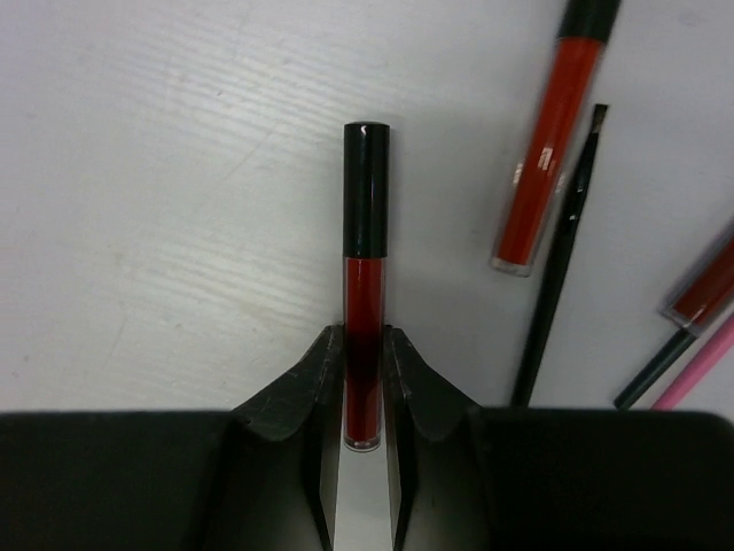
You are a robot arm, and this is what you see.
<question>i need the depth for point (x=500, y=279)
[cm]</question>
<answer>14.5 cm</answer>
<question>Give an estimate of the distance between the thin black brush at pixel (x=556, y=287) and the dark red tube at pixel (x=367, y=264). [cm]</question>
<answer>6.1 cm</answer>
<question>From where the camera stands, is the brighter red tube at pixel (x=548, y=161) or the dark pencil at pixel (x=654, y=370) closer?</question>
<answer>The brighter red tube</answer>
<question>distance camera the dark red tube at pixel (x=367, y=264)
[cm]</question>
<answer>13.2 cm</answer>
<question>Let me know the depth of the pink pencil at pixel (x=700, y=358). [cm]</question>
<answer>14.7 cm</answer>
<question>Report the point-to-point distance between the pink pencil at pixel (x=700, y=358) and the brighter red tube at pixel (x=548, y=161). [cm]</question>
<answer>8.6 cm</answer>
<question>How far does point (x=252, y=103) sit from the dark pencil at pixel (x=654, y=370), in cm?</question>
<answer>15.4 cm</answer>
